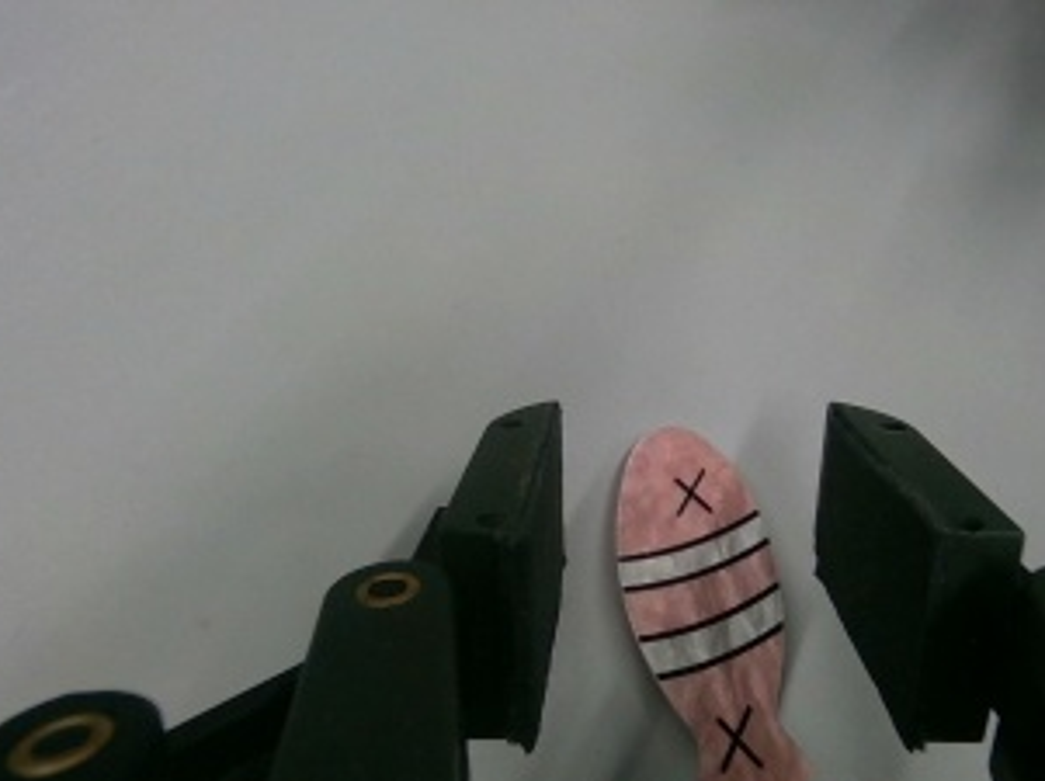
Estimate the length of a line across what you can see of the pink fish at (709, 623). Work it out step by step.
Real size ≈ 2.1 cm
Edge pixels: (640, 639), (782, 607)
Size in pixels = √((782 − 640)² + (639 − 607)²) = 146 px
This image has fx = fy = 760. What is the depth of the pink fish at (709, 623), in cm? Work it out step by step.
Distance = focal length × real size ÷ size in pixels = 760 × 2.1 ÷ 146 = 10.9 cm
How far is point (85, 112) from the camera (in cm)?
15.3
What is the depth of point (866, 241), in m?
0.159
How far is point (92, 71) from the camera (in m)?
0.159
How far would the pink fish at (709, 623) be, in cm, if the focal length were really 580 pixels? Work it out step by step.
Distance = focal length × real size ÷ size in pixels = 580 × 2.1 ÷ 146 = 8.3 cm
